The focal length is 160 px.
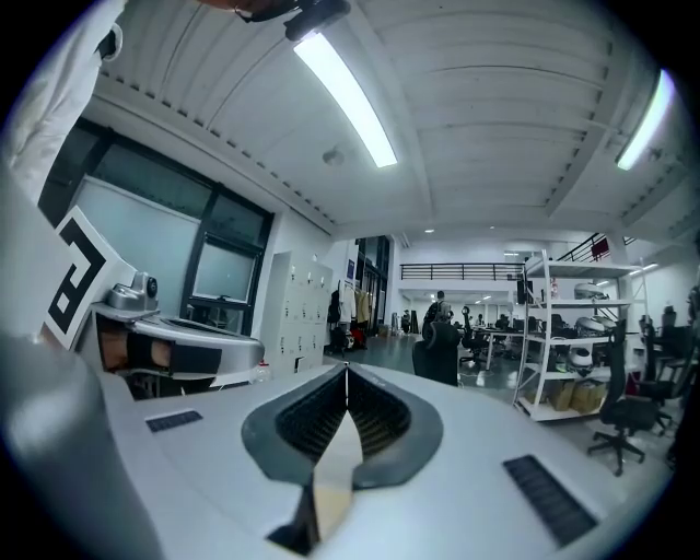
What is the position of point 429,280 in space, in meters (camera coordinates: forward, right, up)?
(3.720, 1.874, 0.034)

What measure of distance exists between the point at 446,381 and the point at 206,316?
8.276ft

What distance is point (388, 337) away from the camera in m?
4.331

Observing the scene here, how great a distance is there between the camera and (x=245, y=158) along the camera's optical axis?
148.3 cm

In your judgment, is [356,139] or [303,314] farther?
[303,314]

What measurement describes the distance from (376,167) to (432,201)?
0.944 meters

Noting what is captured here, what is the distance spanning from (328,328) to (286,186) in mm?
2497

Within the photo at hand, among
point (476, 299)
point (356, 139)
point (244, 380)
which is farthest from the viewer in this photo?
point (476, 299)

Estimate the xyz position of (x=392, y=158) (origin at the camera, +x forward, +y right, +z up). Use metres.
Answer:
(1.160, 0.343, 1.028)

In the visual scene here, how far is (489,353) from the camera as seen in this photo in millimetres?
2244

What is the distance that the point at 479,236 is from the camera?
3.292 meters

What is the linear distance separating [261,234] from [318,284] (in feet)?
3.767

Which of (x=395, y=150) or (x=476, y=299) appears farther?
(x=476, y=299)

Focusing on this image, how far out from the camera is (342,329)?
3.123 meters

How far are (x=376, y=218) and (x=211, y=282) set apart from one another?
2.607m

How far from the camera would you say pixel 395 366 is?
2614 mm

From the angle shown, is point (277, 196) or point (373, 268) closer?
point (277, 196)

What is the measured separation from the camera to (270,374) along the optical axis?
5.243ft

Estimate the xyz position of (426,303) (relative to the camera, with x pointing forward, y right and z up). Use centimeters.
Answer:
(410.6, 198.1, -56.8)

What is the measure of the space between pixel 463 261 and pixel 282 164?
4.010m

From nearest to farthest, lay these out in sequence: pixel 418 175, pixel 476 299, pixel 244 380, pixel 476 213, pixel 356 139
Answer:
pixel 356 139, pixel 418 175, pixel 244 380, pixel 476 213, pixel 476 299

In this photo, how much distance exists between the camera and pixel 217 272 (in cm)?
171.9

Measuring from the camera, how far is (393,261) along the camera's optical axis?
4025mm
